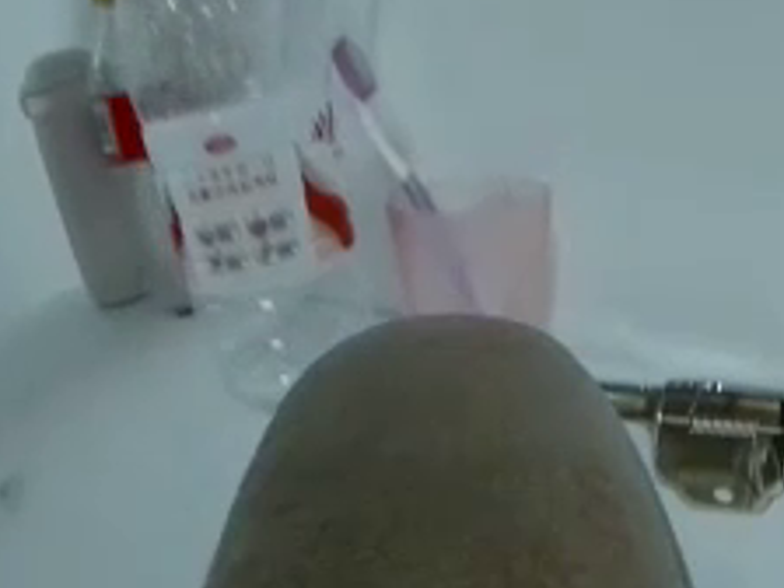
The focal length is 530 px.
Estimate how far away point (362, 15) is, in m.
0.26
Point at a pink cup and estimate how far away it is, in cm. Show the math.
Pixel: (477, 257)
Endpoints: (397, 253), (551, 253)
Size in pixels = 551 - 397 = 154 px
True size ≈ 7.6 cm
Distance = focal length · true size / size in pixels = 530 · 7.6 / 154 = 26.2 cm
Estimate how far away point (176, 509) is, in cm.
23.5
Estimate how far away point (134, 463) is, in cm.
26.1
